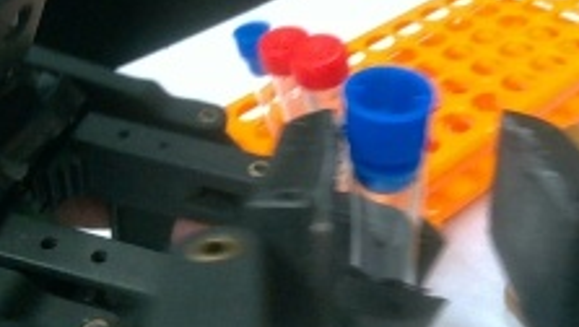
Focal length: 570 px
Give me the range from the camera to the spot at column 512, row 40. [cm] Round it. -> Approximately 30cm
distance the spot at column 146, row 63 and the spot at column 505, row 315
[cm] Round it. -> Approximately 36cm
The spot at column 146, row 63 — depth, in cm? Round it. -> Approximately 49cm
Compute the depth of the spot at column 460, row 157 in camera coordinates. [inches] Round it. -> Approximately 10in
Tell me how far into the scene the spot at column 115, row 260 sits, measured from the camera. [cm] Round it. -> Approximately 11cm
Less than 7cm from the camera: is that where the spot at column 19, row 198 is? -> No
